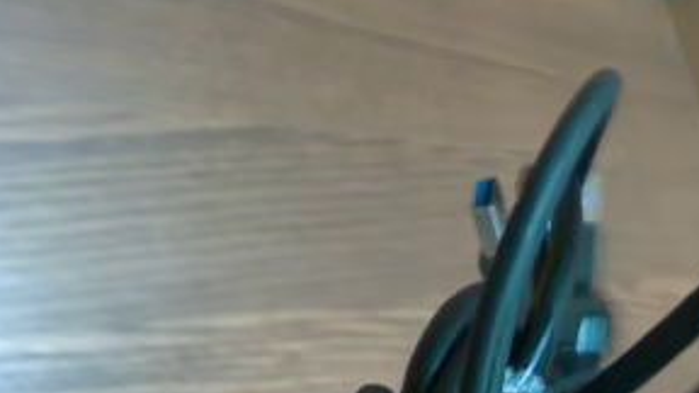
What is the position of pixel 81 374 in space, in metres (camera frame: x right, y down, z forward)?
(-0.127, 0.085, 0.404)

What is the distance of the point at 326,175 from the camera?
1.750 feet

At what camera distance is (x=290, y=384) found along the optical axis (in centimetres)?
46.6

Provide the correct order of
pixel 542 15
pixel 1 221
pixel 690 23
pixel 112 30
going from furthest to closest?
pixel 690 23 → pixel 542 15 → pixel 112 30 → pixel 1 221

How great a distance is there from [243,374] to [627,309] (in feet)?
1.233

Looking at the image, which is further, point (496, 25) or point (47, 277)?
point (496, 25)

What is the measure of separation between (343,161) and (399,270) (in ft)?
0.274

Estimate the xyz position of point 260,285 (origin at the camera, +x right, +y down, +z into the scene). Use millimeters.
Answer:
(-50, 51, 476)

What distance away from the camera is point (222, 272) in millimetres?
464

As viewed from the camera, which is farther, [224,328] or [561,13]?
[561,13]

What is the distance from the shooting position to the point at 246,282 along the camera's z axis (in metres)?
0.472

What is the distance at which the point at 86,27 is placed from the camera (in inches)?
18.47

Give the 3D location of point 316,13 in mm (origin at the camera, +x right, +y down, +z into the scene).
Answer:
(-22, -134, 578)

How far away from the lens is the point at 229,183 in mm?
488

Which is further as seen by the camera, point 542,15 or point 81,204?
point 542,15

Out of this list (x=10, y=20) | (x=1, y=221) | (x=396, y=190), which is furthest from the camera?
(x=396, y=190)

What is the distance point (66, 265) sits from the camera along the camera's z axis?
16.46 inches

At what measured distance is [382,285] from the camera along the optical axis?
52.8cm

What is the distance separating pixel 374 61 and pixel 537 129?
0.179 m

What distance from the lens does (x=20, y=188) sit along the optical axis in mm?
417

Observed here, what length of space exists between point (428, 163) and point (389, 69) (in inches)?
3.12

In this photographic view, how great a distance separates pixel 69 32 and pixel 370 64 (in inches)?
8.52

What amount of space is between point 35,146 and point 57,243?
0.053 meters
